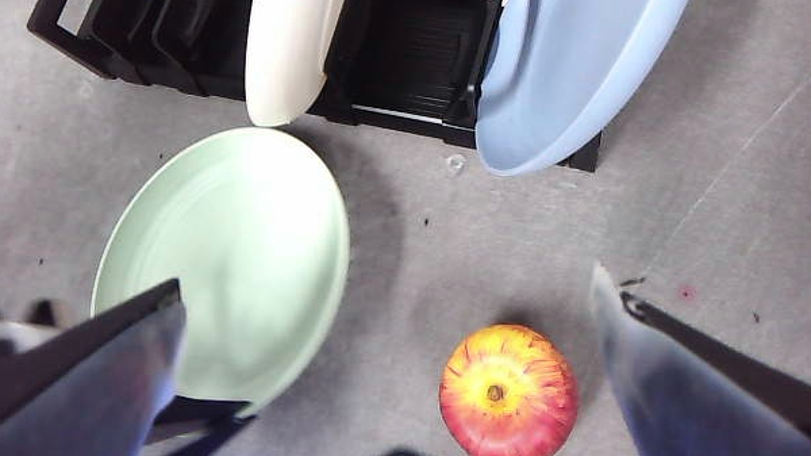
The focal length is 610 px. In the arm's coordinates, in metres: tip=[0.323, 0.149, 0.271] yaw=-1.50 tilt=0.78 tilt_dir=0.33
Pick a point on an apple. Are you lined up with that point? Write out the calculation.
Apple: pixel (507, 398)
Going straight down, the gripper lands at: (479, 367)
Error right in the picture ≈ 0.013 m
Error up in the picture ≈ -0.015 m
Picture right, in the arm's axes = (cos(yaw), sin(yaw)) = (cos(-1.50), sin(-1.50)) = (0.071, -0.997)
Picture up, in the arm's axes = (-sin(yaw), cos(yaw)) = (0.997, 0.071)
Move = error right · picture right + error up · picture up = 0.013 · (0.071, -0.997) + (-0.015) · (0.997, 0.071) = (-0.014, -0.014) m
Target = tip + move = (0.323, 0.149) + (-0.014, -0.014) = (0.309, 0.135) m
Distance to move = √((-0.014)² + (-0.014)²) = 0.01980 m
Lined up (within 0.02 m)? 0.01980 < 0.02, so yes
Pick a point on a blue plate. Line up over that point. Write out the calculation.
Blue plate: pixel (599, 6)
Going straight down, the gripper lands at: (479, 367)
Error right in the picture ≈ 0.072 m
Error up in the picture ≈ 0.173 m
Picture right, in the arm's axes = (cos(yaw), sin(yaw)) = (cos(-1.50), sin(-1.50)) = (0.071, -0.997)
Picture up, in the arm's axes = (-sin(yaw), cos(yaw)) = (0.997, 0.071)
Move = error right · picture right + error up · picture up = 0.072 · (0.071, -0.997) + 0.173 · (0.997, 0.071) = (0.178, -0.060) m
Target = tip + move = (0.323, 0.149) + (0.178, -0.060) = (0.501, 0.089) m
Distance to move = √(0.178² + (-0.060)²) = 0.188 m
Lined up to begin with (within 0.02 m)? 0.188 ≥ 0.02, so no
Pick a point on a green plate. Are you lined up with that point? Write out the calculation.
Green plate: pixel (227, 253)
Going straight down, the gripper lands at: (479, 367)
Error right in the picture ≈ -0.179 m
Error up in the picture ≈ 0.081 m
Picture right, in the arm's axes = (cos(yaw), sin(yaw)) = (cos(-1.50), sin(-1.50)) = (0.071, -0.997)
Picture up, in the arm's axes = (-sin(yaw), cos(yaw)) = (0.997, 0.071)
Move = error right · picture right + error up · picture up = -0.179 · (0.071, -0.997) + 0.081 · (0.997, 0.071) = (0.068, 0.184) m
Target = tip + move = (0.323, 0.149) + (0.068, 0.184) = (0.391, 0.333) m
Distance to move = √(0.068² + 0.184²) = 0.196 m
Lined up (within 0.02 m)? 0.196 ≥ 0.02, so no
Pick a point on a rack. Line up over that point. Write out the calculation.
Rack: pixel (410, 33)
Going straight down, the gripper lands at: (479, 367)
Error right in the picture ≈ -0.045 m
Error up in the picture ≈ 0.234 m
Picture right, in the arm's axes = (cos(yaw), sin(yaw)) = (cos(-1.50), sin(-1.50)) = (0.071, -0.997)
Picture up, in the arm's axes = (-sin(yaw), cos(yaw)) = (0.997, 0.071)
Move = error right · picture right + error up · picture up = -0.045 · (0.071, -0.997) + 0.234 · (0.997, 0.071) = (0.230, 0.061) m
Target = tip + move = (0.323, 0.149) + (0.230, 0.061) = (0.553, 0.210) m
Distance to move = √(0.230² + 0.061²) = 0.238 m
Lined up to begin with (within 0.02 m)? 0.238 ≥ 0.02, so no
